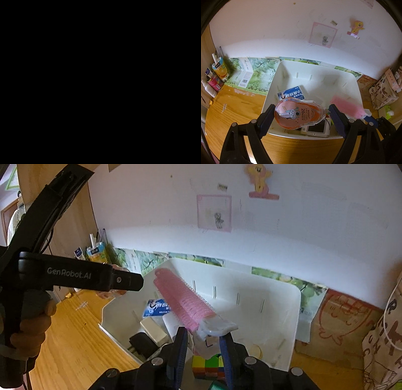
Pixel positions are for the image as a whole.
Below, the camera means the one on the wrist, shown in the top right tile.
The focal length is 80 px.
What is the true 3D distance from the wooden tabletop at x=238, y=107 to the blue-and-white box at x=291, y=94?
231 mm

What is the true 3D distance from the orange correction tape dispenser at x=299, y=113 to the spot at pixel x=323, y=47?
204 mm

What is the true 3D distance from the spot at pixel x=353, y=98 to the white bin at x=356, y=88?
42 mm

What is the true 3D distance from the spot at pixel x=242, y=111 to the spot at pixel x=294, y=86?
242 mm

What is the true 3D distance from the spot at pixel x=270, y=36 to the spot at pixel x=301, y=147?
362 mm

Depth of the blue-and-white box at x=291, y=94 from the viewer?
252 mm

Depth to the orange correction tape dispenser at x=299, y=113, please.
100 mm

